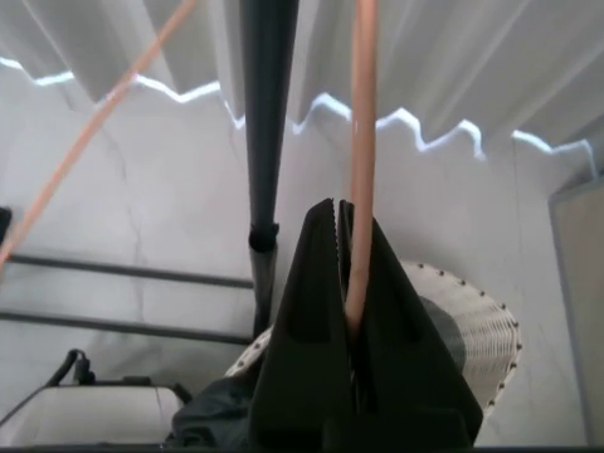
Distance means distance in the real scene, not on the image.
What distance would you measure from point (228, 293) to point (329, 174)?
0.45 metres

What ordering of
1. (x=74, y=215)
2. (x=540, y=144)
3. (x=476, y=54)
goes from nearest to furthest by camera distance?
1. (x=476, y=54)
2. (x=74, y=215)
3. (x=540, y=144)

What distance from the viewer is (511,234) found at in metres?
1.20

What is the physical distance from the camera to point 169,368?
100.7 cm

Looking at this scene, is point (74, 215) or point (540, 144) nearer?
point (74, 215)

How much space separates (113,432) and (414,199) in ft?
3.10

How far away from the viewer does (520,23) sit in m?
0.81

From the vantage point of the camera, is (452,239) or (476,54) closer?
(476,54)

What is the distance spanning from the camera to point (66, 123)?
1.15 meters

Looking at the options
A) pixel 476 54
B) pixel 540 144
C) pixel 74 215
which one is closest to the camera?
pixel 476 54

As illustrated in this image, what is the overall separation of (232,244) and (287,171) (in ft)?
0.88

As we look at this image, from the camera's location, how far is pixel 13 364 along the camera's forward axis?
0.97m

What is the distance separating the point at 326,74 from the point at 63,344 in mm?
957

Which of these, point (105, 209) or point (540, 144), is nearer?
point (105, 209)

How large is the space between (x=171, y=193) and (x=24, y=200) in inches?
15.40

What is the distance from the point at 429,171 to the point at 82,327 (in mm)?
1057

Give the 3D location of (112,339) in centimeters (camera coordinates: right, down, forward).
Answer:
(-47.6, 28.4, 101.1)

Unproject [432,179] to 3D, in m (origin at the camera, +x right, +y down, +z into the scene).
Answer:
(0.396, -0.143, 1.226)

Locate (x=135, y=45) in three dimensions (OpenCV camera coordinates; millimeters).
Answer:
(-435, -472, 1050)

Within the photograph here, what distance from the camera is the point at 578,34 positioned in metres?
0.82

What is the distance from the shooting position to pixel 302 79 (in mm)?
1015

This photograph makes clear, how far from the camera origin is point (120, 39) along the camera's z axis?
1.04 meters

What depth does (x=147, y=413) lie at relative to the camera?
71.5 centimetres
